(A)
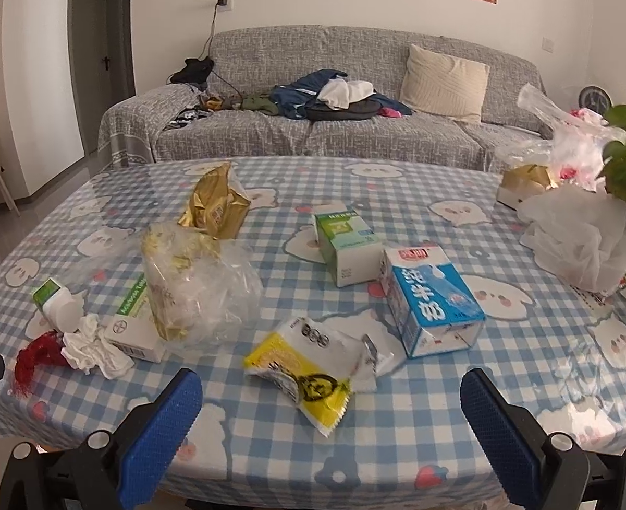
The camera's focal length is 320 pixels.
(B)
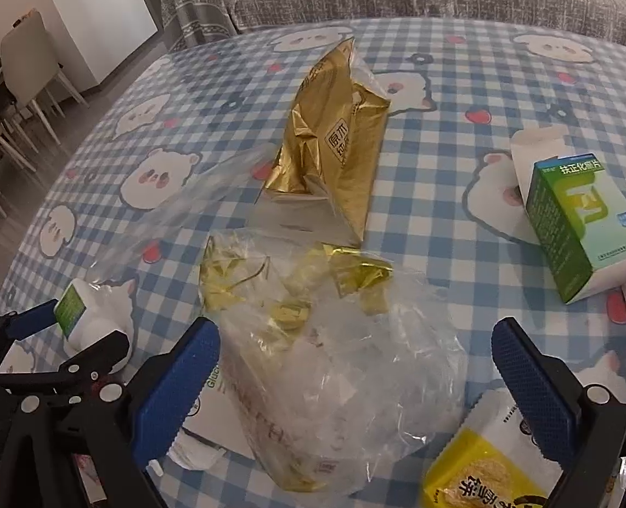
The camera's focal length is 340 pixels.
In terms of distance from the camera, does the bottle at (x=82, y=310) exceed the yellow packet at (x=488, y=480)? Yes.
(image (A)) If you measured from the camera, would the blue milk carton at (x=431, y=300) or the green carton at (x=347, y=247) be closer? The blue milk carton.
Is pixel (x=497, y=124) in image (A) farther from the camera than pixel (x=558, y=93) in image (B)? Yes.
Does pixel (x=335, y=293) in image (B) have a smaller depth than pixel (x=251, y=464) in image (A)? Yes.
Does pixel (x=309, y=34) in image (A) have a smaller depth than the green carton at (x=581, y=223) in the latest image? No.
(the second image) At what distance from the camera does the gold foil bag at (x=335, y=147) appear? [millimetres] 227 millimetres.
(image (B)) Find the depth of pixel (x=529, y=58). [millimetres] 277 millimetres.
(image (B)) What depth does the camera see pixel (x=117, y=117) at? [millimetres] 442 millimetres.
